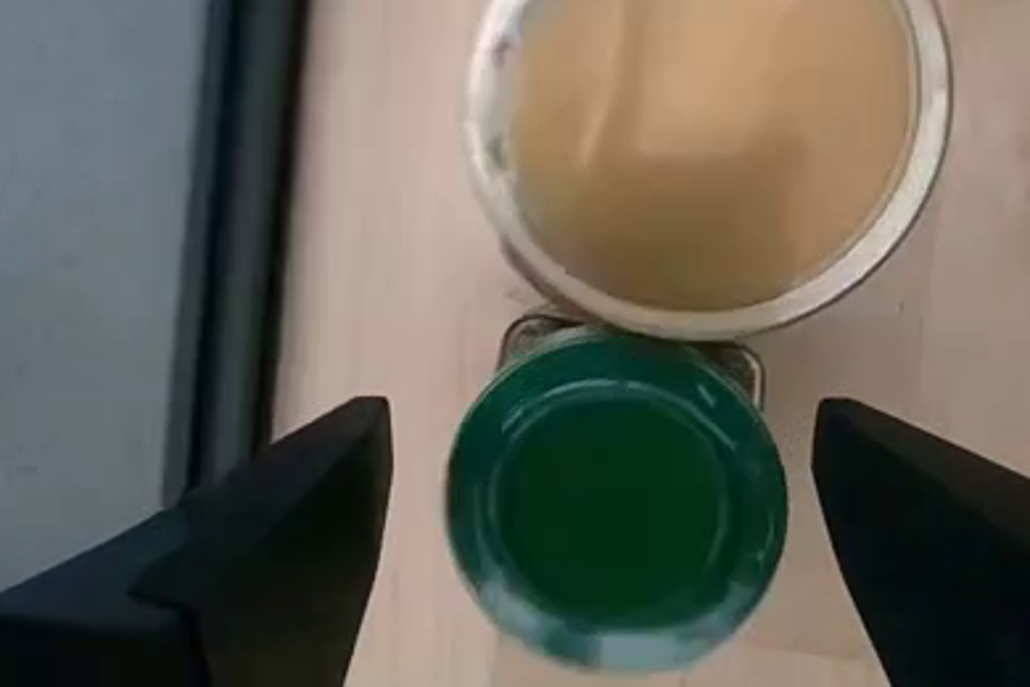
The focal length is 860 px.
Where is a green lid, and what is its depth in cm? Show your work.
Pixel: (614, 474)
Edges: (449, 469), (783, 536)
Apparent size = √((783 − 449)² + (536 − 469)²) = 341 px
Actual size ≈ 4.3 cm
Distance from the camera = focal length × actual size / apparent size = 860 × 4.3 / 341 = 10.8 cm
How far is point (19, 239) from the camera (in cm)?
23.0
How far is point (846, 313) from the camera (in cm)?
20.8
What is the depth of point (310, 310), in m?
0.222
